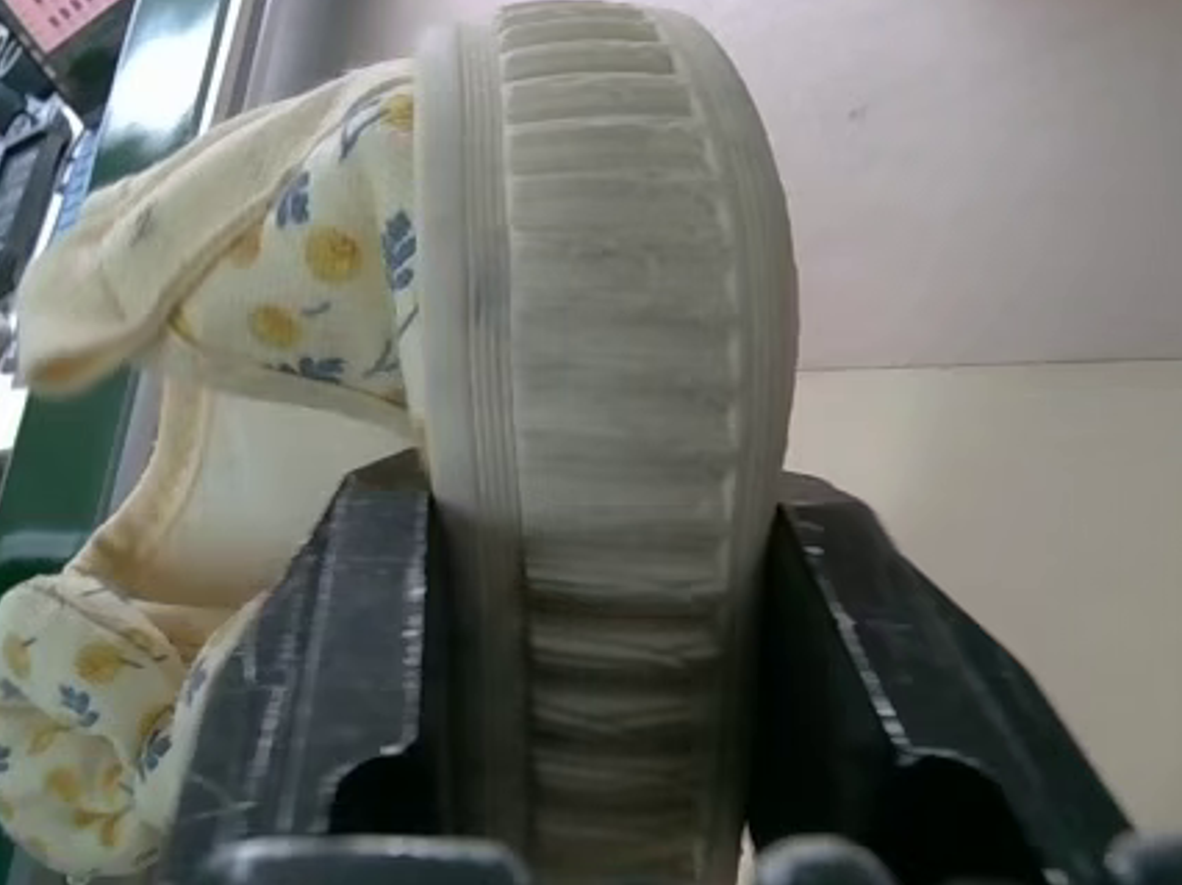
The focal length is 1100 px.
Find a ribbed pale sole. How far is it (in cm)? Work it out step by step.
Position in the image: (609, 281)
Edge pixels: (430, 462), (779, 453)
Span in pixels = √((779 − 430)² + (462 − 453)²) = 349 px
True span ≈ 2.4 cm
Distance = focal length × true span / span in pixels = 1100 × 2.4 / 349 = 7.6 cm
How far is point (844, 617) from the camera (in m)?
0.067
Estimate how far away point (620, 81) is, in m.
0.083
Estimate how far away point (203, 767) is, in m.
0.066
